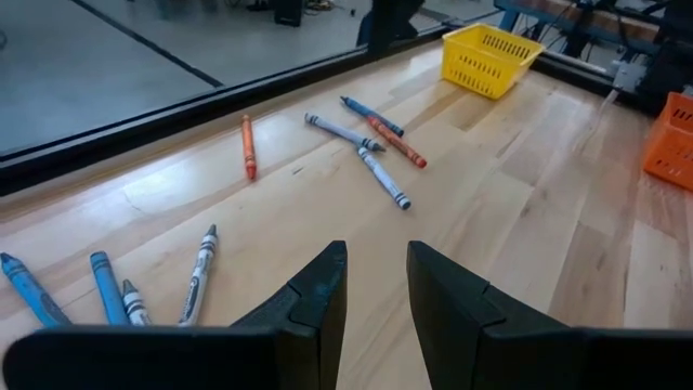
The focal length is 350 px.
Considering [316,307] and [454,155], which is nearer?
[316,307]

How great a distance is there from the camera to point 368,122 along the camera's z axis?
1.248ft

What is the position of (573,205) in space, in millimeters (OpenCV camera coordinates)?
(211, 7, 326)

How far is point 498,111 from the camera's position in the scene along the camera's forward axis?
0.46 meters

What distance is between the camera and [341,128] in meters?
0.35

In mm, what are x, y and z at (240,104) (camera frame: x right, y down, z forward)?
(-110, -95, 358)

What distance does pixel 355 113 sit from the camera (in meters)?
0.39

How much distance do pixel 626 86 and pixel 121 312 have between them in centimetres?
71.1

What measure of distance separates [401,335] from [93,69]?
2.56 metres

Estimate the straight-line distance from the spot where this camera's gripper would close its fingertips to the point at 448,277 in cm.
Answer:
3.4

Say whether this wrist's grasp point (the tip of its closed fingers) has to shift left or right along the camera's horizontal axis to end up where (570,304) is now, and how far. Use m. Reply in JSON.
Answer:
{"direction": "right", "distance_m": 0.141}

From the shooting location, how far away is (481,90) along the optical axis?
0.49 meters

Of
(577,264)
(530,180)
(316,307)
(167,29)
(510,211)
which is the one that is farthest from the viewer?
(167,29)

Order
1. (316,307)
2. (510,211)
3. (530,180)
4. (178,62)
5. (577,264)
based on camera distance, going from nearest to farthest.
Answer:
1. (316,307)
2. (577,264)
3. (510,211)
4. (530,180)
5. (178,62)

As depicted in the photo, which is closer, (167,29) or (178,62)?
(178,62)

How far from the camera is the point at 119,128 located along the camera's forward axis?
277 millimetres

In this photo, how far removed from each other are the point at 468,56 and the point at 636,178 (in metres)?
0.25

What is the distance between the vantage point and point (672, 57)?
507 millimetres

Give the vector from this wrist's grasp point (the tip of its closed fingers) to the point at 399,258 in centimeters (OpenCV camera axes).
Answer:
(2.5, 2.3, 13.4)

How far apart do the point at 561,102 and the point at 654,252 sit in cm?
30.7

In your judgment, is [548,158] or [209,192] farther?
[548,158]

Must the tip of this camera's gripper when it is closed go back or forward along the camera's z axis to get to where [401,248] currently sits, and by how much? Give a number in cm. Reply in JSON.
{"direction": "forward", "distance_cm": 14.1}

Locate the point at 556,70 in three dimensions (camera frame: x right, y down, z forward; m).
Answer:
(0.361, -0.221, 0.606)

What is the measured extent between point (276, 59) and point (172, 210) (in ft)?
8.81

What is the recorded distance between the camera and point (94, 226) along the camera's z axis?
22.2 cm

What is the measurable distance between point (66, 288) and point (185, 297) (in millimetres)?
63

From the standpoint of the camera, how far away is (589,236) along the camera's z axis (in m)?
0.29
